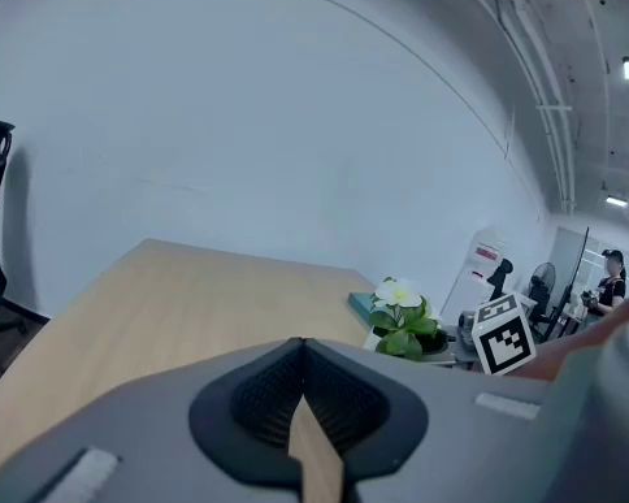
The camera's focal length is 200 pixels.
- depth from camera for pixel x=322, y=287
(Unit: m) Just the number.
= 0.706
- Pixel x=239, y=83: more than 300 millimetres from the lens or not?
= Yes.
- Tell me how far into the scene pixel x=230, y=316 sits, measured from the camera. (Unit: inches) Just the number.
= 15.8
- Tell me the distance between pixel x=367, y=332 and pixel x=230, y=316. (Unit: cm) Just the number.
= 34.9
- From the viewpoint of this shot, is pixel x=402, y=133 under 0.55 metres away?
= No.
